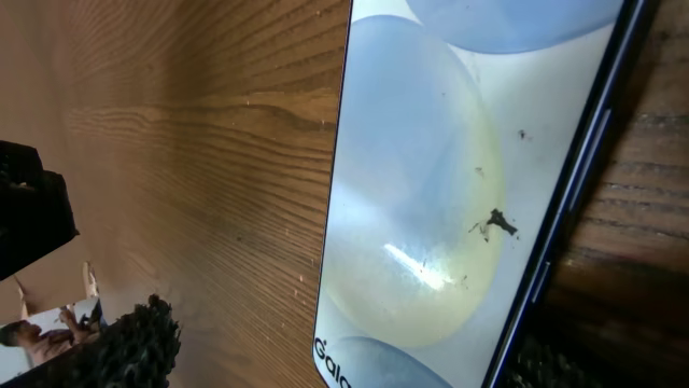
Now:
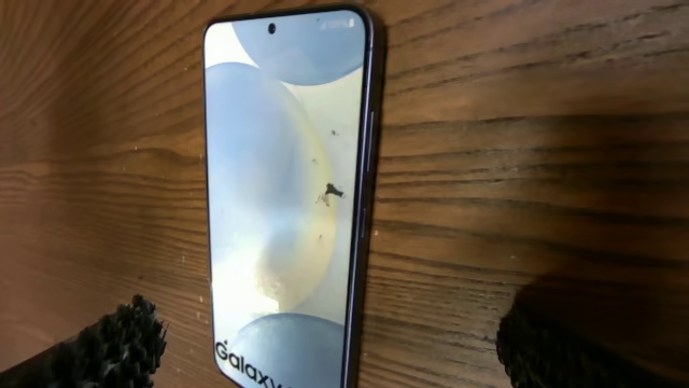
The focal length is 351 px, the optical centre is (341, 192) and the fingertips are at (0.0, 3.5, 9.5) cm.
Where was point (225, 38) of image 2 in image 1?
out of view
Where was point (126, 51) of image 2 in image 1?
out of view
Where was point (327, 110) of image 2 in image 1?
[519, 97]
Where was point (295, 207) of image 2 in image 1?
[436, 227]
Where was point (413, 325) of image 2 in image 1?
out of view
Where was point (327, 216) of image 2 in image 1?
[483, 254]
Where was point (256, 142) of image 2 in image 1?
[401, 128]
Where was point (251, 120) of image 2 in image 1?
[399, 94]
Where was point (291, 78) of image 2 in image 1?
[468, 41]
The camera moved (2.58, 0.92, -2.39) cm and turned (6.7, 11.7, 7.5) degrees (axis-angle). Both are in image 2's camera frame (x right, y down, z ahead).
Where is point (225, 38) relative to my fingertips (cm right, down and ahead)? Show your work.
Match in image 1: out of view, so can't triangulate
Estimated depth ≈ 12.6 cm
Right of the camera = (x - centre x) * depth / focal length = (225 - 341) * 12.6 / 351 = -4.2 cm
Down from the camera = (y - centre y) * depth / focal length = (38 - 192) * 12.6 / 351 = -5.5 cm
Offset = (right, down, depth) - fingertips = (-4.2, -5.5, 12.6) - (0.0, 3.5, 9.5) = (-4.2, -9.0, 3.1) cm
Between the fingers? no
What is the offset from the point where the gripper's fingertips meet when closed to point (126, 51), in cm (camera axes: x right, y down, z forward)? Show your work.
Match in image 1: out of view, so can't triangulate
Estimated depth ≈ 17.7 cm
Right of the camera ≈ -11.0 cm
Down from the camera ≈ -7.2 cm
Offset = (right, down, depth) - fingertips = (-11.0, -7.2, 17.7) - (0.0, 3.5, 9.5) = (-11.0, -10.7, 8.2) cm
Between the fingers? no
